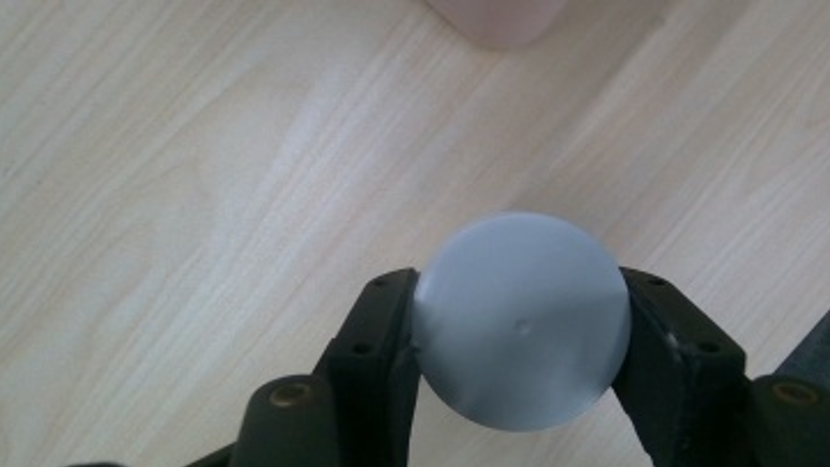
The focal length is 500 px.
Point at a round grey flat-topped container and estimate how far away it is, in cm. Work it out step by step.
Pixel: (523, 293)
Endpoints: (520, 212), (520, 429)
Size in the image = 429 - 212 = 217 px
Actual size ≈ 4.0 cm
Distance = focal length · actual size / size in the image = 500 · 4.0 / 217 = 9.2 cm
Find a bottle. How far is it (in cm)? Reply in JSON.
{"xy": [502, 24], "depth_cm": 19.8}
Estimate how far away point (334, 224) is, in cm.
20.3
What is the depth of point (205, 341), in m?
0.204
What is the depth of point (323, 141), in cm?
19.7
